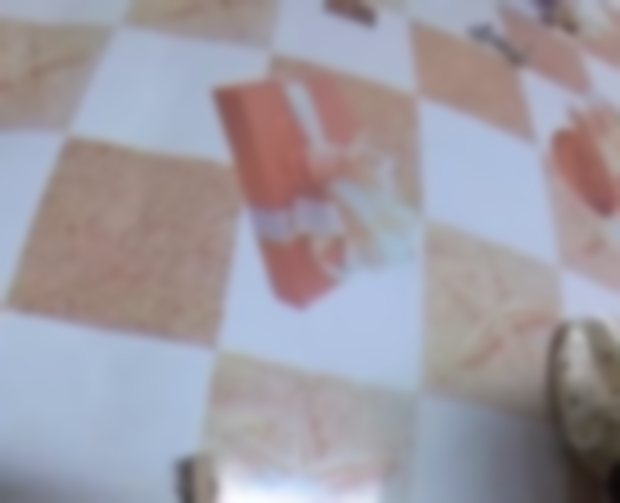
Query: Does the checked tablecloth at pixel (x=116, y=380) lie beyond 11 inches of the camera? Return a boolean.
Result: False
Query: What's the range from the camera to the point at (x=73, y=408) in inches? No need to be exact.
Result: 5 inches.
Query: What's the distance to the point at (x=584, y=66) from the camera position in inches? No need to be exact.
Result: 13 inches.
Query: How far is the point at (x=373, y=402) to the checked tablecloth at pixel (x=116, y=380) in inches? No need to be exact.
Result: 3 inches.
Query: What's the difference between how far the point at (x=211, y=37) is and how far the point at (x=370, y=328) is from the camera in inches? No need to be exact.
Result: 2 inches.
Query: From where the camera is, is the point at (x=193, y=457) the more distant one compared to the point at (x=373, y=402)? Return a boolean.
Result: False
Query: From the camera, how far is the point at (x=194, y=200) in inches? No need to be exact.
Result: 7 inches.
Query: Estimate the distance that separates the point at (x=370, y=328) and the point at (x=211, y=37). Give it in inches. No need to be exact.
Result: 5 inches.
